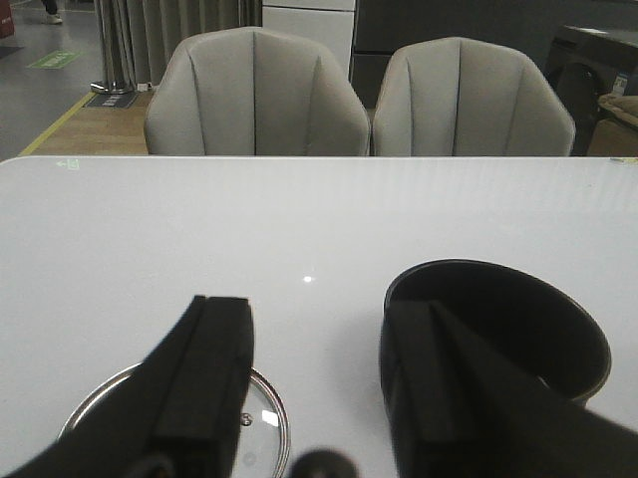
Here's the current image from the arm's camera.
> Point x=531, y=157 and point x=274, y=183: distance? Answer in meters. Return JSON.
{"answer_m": 0.522}
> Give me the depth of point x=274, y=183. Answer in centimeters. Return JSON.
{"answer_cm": 79.9}
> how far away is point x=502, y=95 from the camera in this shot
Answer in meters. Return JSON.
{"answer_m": 1.191}
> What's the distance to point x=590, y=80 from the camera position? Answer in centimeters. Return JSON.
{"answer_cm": 199.0}
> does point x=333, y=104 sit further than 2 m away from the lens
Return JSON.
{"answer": false}
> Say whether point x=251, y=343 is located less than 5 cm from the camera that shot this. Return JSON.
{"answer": false}
